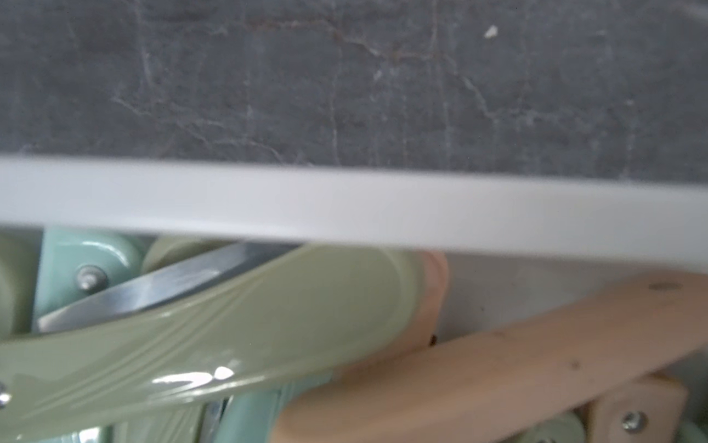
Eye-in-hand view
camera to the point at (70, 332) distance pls Around 7.7 centimetres.
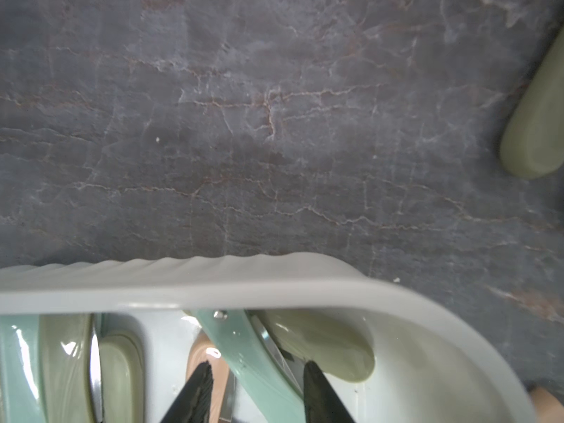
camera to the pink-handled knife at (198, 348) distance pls Around 11.5 centimetres.
